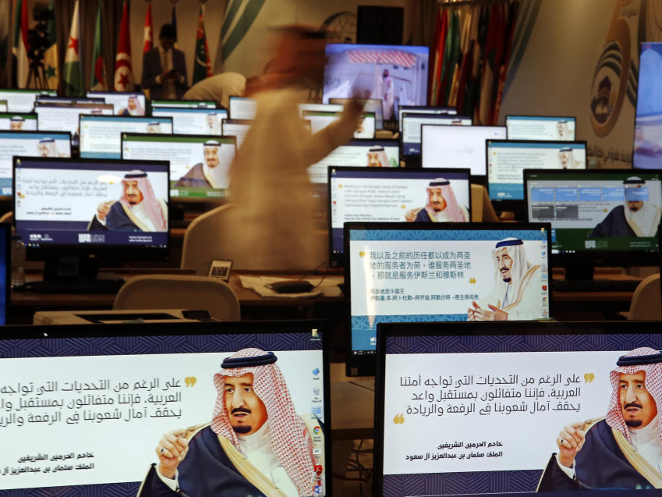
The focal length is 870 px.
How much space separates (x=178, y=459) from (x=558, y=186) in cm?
354

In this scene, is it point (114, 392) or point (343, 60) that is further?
point (343, 60)

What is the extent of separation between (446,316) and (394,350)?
4.20 feet

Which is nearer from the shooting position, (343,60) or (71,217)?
(71,217)

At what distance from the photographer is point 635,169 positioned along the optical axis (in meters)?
4.56

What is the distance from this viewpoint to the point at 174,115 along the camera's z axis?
8.42 metres

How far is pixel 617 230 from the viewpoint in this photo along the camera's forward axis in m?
4.62

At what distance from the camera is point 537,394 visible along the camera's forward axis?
1.51m

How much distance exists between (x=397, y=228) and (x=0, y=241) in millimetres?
1178

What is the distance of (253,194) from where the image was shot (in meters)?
3.84

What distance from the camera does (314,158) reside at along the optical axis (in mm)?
3883

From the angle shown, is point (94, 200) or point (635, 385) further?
point (94, 200)

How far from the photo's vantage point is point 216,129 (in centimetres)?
846

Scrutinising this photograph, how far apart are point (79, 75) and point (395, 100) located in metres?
4.84

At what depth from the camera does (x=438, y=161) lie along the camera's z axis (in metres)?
6.90

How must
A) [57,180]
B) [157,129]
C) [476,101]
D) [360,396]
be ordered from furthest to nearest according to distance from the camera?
[476,101], [157,129], [57,180], [360,396]

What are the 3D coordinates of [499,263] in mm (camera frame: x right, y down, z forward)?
(535, 47, 2754)

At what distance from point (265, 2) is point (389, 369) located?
13588mm

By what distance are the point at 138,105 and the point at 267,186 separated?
6768 millimetres

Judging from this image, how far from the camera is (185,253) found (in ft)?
14.9

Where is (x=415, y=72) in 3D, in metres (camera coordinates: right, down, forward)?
(1.32, -2.77, 13.63)

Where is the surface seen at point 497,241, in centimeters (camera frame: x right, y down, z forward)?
(53, -2, 275)

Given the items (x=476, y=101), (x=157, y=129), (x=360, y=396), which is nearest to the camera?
(x=360, y=396)
